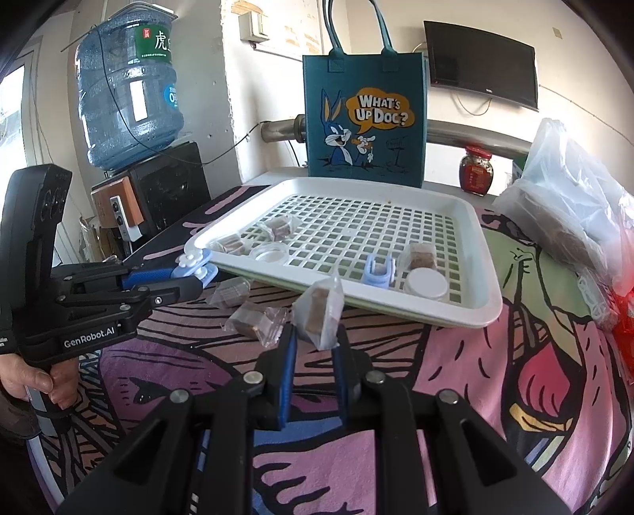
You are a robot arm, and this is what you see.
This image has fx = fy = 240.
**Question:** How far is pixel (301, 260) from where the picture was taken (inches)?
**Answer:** 9.7 in

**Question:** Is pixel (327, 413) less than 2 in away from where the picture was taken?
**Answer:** no

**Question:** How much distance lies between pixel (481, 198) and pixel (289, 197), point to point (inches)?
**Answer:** 15.7 in

